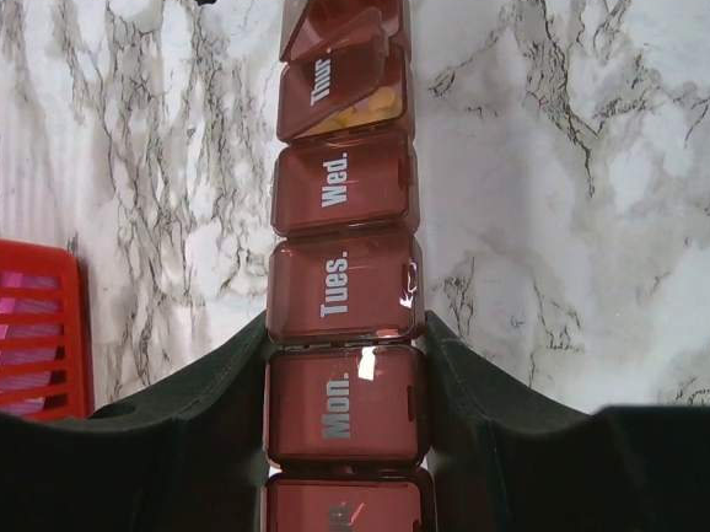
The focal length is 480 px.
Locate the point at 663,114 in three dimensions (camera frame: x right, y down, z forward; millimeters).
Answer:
(115, -56, 172)

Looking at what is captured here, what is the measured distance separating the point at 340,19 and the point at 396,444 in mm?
114

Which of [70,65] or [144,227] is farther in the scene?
[70,65]

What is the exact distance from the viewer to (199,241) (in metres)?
0.28

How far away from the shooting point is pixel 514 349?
197mm

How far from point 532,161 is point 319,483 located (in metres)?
0.15

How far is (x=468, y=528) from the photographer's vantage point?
75 millimetres

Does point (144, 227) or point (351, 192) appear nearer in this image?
point (351, 192)

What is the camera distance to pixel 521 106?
19.6 centimetres

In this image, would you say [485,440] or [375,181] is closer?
[485,440]

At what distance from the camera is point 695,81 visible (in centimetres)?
16.8

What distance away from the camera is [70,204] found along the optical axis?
0.33m

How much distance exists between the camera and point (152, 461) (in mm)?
62

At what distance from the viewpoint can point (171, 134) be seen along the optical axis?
288 mm

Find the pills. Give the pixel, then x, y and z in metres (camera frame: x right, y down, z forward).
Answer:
[356,112], at (0.001, -0.040, 0.124)

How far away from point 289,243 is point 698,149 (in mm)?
152

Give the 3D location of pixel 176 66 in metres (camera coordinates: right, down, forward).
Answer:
(-0.106, -0.118, 0.287)

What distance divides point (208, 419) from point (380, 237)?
0.06m

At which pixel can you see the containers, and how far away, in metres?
(344, 294), 0.116 metres
